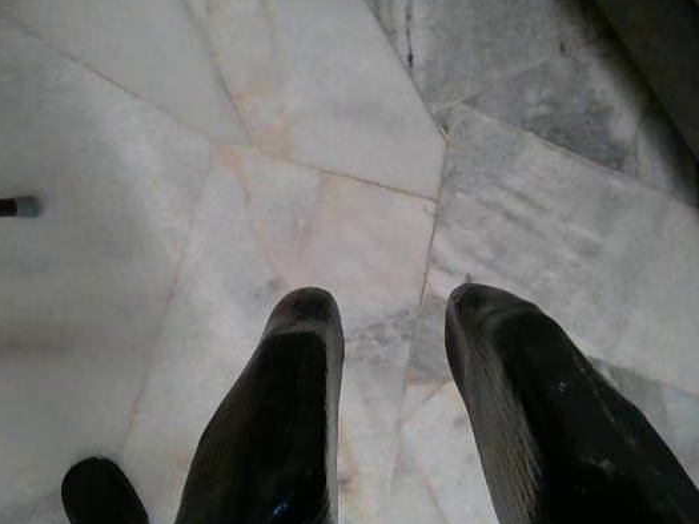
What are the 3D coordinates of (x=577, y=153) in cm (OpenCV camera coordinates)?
(35.5, -16.9, 84.1)

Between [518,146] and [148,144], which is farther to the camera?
[518,146]

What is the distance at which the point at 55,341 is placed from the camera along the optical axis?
63.0 centimetres

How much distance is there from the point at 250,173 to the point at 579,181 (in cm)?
49.4

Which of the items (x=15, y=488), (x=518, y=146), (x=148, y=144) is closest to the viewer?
(x=15, y=488)

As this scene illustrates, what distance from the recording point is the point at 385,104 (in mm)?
779

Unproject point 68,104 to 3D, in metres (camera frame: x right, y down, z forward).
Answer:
(-0.367, -0.206, 0.689)

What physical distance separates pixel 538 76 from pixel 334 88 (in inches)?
13.03

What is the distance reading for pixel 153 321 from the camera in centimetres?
65.7

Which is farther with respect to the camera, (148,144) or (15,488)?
(148,144)

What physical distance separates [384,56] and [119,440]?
634 millimetres

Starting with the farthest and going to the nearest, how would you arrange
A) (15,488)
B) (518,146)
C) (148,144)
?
(518,146), (148,144), (15,488)

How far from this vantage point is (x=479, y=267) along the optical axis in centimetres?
74.9

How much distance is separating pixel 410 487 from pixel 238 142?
0.51 metres

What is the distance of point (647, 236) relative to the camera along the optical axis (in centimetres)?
83.7

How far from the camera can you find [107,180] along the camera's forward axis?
68.0 centimetres

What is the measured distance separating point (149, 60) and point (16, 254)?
1.013ft

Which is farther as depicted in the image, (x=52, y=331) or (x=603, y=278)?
(x=603, y=278)

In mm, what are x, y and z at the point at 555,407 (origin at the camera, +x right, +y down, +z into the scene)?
(24, 17, 62)

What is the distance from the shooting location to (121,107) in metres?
0.70

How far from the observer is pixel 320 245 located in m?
0.72

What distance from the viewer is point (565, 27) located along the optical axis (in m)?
0.88

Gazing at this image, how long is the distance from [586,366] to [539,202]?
0.77 meters
